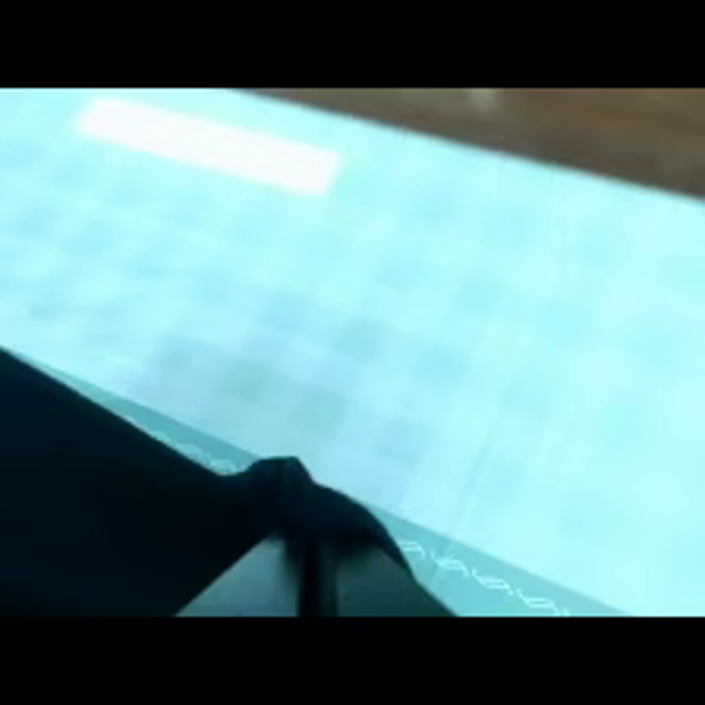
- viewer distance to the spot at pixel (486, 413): 595 millimetres
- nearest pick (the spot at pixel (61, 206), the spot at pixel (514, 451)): The spot at pixel (514, 451)
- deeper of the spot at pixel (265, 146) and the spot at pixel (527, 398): The spot at pixel (265, 146)
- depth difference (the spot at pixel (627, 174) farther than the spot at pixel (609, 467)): 96 millimetres
